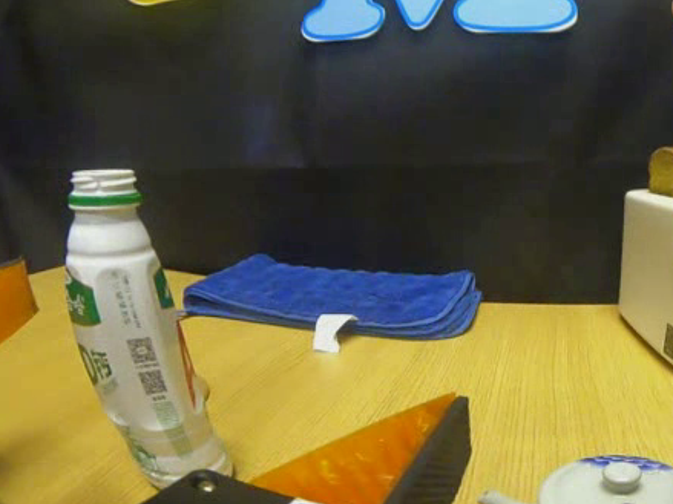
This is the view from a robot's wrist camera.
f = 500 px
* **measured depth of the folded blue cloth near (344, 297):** 587 millimeters
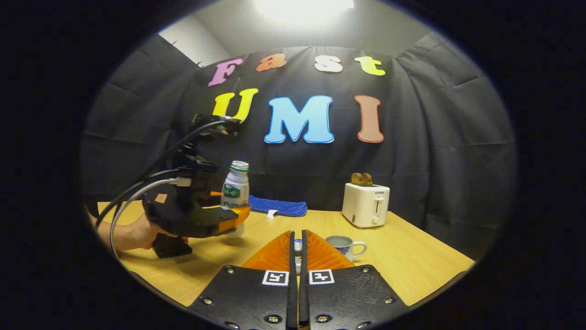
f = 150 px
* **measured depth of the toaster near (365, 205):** 424 millimeters
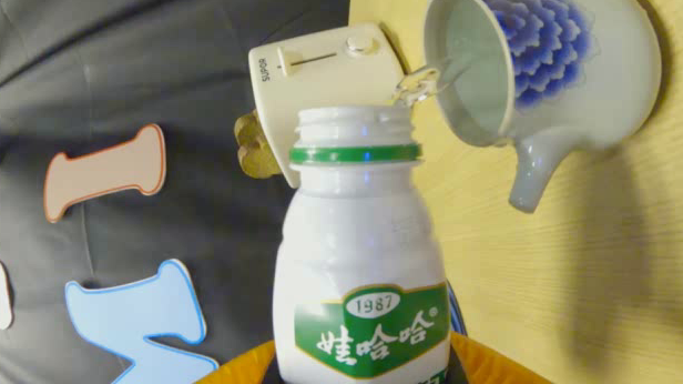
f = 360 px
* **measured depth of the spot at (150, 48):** 542 millimeters
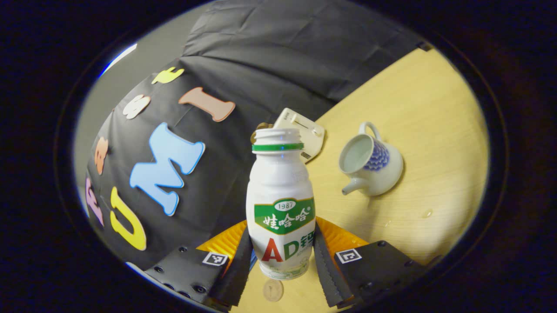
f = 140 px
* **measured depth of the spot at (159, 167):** 403 millimeters
